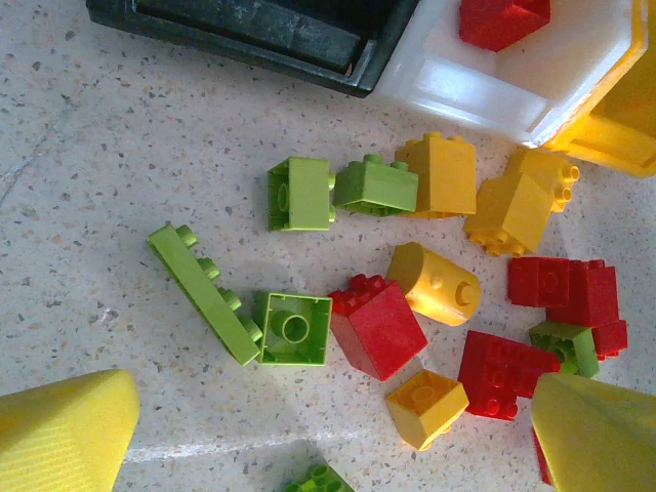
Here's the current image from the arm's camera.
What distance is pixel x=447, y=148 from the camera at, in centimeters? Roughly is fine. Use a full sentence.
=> Looking through the camera, pixel x=447, y=148 is about 21 cm away.
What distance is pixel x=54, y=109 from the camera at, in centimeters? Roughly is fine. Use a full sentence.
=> Looking through the camera, pixel x=54, y=109 is about 16 cm away.
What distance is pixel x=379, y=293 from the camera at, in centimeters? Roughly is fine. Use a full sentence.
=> Looking through the camera, pixel x=379, y=293 is about 19 cm away.
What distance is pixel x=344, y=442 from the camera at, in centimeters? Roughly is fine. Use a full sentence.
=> Looking through the camera, pixel x=344, y=442 is about 21 cm away.
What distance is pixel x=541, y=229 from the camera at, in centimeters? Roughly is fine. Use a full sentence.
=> Looking through the camera, pixel x=541, y=229 is about 24 cm away.
